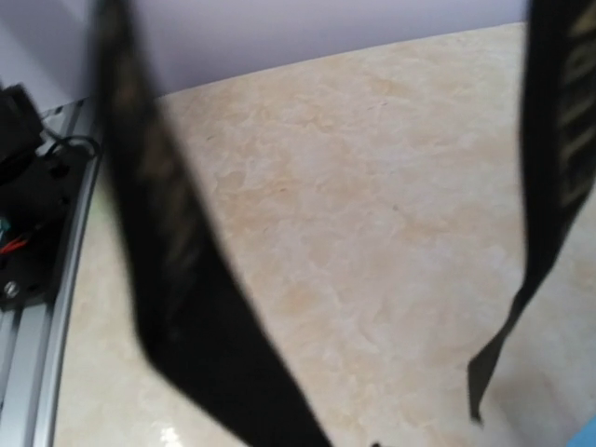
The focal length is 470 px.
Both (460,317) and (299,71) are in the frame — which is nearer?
(460,317)

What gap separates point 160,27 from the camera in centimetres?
52.2

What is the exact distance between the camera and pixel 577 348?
0.251 m

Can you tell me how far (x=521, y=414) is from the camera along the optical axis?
0.762 feet

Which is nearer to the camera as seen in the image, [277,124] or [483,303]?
[483,303]

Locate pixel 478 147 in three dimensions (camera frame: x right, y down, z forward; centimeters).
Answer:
(15.6, -6.4, 38.3)

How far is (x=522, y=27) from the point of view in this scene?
1.709 ft

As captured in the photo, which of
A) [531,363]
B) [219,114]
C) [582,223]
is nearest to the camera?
[531,363]

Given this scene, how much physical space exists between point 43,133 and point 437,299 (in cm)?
31.6

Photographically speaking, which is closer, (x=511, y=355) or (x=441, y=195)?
(x=511, y=355)

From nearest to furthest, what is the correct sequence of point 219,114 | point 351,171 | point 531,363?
point 531,363
point 351,171
point 219,114

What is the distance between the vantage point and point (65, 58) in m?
0.524

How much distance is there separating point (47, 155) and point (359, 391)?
398 millimetres

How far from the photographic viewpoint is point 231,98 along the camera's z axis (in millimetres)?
499

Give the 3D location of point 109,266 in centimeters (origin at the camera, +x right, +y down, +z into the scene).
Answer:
(-14.4, 3.4, 35.7)

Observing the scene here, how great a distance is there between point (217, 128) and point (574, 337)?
35.8 cm

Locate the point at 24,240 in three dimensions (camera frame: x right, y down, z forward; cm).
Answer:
(-23.2, 1.5, 37.8)

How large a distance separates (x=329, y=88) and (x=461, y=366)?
319mm

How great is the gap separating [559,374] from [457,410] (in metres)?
0.064

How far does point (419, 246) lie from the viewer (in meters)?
0.323

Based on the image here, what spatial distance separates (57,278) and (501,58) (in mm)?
485

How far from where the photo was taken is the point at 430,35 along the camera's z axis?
58.5 cm

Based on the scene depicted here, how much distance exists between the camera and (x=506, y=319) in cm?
27.1
